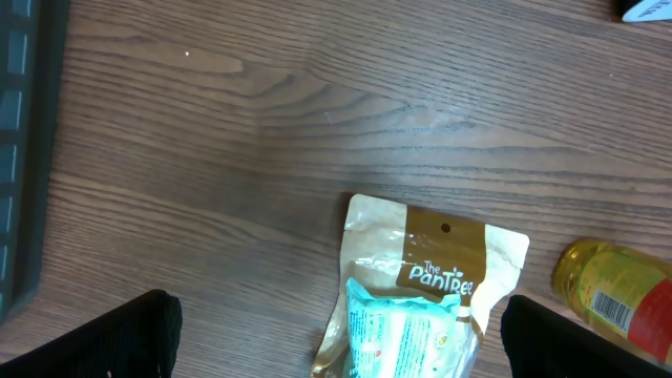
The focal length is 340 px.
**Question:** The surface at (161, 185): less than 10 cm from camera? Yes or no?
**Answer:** no

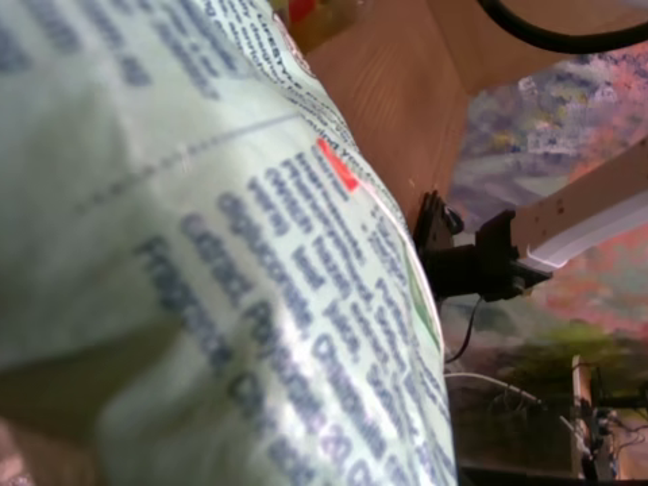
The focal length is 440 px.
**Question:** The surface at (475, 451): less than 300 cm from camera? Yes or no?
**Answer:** yes

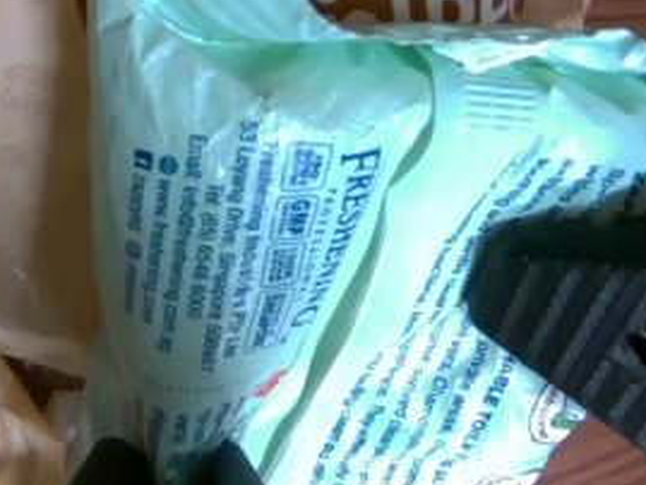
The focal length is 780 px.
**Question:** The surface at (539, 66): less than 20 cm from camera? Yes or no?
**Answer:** yes

